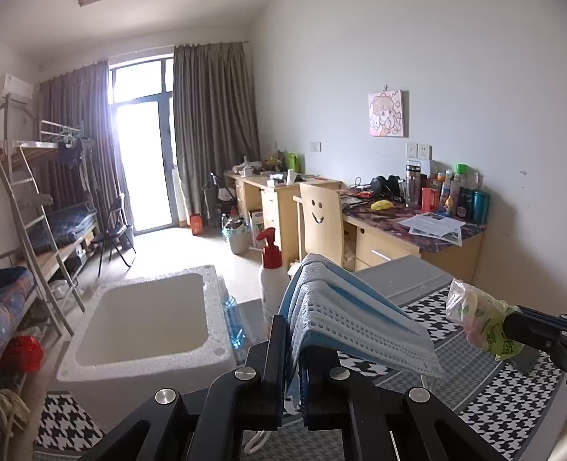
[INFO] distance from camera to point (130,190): 329.5 centimetres.
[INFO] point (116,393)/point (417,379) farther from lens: Point (417,379).
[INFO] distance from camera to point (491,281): 95.7 centimetres.
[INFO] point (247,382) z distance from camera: 7.2 centimetres.
